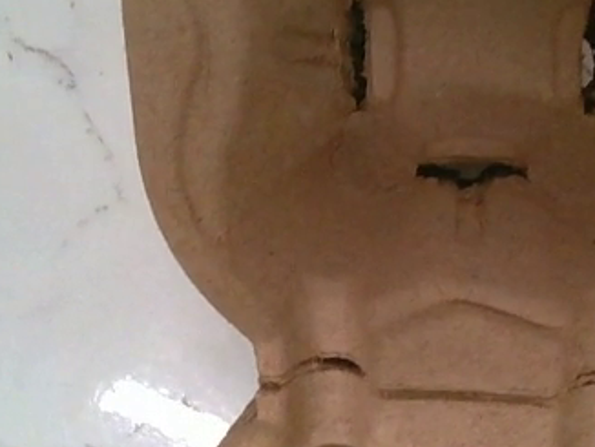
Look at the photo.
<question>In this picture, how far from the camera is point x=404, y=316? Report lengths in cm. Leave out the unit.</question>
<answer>11.3</answer>
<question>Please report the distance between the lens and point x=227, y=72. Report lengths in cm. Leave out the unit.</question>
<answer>11.6</answer>
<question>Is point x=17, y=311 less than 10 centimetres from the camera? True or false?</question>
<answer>False</answer>
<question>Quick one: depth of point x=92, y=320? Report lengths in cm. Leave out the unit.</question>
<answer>20.6</answer>
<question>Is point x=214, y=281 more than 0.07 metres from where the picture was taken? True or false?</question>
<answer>True</answer>
